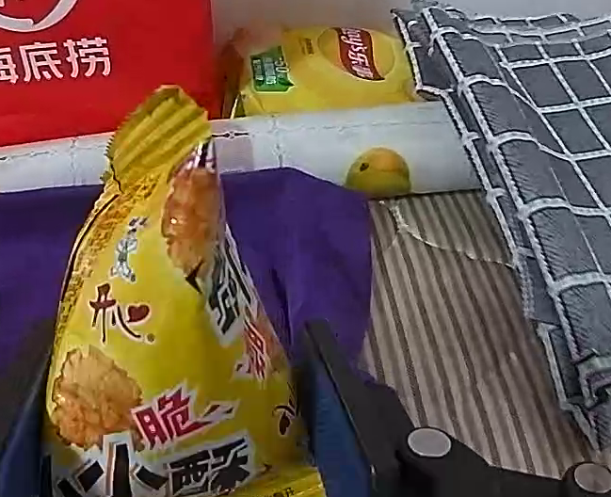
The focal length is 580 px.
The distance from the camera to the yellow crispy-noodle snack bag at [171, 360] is 3 inches.
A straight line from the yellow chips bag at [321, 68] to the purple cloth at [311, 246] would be 6 inches long.
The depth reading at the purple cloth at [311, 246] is 12 inches.
